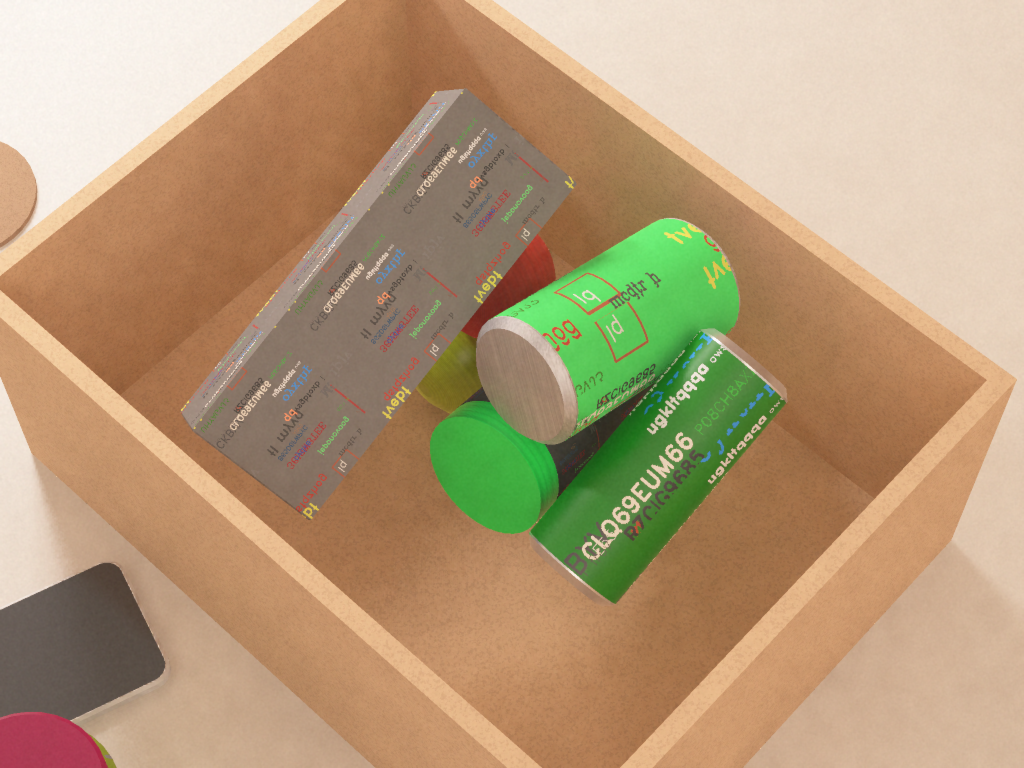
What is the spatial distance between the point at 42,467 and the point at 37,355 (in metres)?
0.168

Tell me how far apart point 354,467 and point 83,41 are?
347mm

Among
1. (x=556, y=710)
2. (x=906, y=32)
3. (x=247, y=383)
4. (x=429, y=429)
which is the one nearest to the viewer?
(x=247, y=383)

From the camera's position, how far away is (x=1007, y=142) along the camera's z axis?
1.268 meters

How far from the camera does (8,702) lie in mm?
1079

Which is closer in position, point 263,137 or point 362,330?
point 362,330

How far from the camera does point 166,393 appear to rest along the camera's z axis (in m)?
1.177

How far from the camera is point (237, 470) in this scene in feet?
3.781

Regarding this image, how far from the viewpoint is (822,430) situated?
1.135 metres

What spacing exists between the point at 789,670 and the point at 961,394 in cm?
15.5

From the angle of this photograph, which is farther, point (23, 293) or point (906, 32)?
point (906, 32)

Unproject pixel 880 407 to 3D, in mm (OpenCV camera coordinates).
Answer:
(186, 12, 1075)

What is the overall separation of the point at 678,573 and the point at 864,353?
6.31 inches

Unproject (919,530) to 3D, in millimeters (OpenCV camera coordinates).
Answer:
(199, 72, 1039)

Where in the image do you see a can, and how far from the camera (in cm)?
[658, 467], 97.8 cm

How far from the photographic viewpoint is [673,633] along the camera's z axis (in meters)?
1.105

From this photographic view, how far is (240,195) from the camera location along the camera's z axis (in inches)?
44.99

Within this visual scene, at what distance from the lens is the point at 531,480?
39.71 inches
